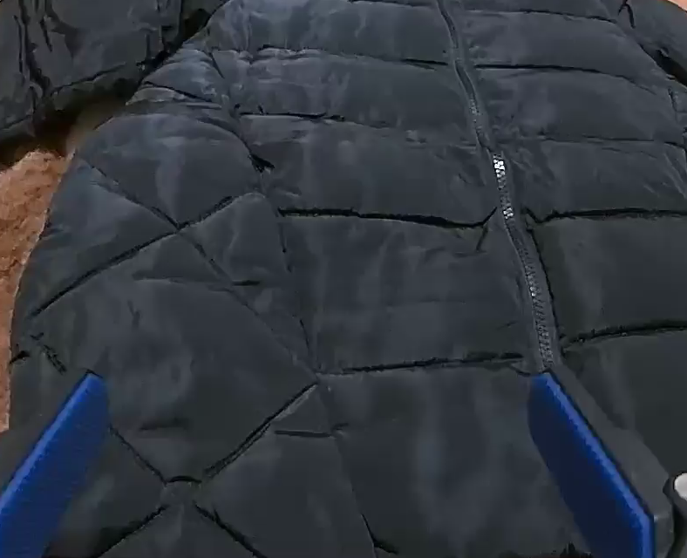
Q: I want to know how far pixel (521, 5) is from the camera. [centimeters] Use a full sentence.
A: Pixel (521, 5) is at a depth of 41.7cm.
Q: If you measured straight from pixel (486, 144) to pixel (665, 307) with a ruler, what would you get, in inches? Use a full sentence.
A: The real-world distance between pixel (486, 144) and pixel (665, 307) is approximately 6.0in.
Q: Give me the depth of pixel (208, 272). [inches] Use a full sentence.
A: Pixel (208, 272) sits 9.3in from the camera.
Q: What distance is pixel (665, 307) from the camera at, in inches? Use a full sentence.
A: The range from the camera to pixel (665, 307) is 10.0in.
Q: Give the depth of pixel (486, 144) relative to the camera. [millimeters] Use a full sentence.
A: The camera is separated from pixel (486, 144) by 328mm.
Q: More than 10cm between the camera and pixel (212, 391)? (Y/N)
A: Y.
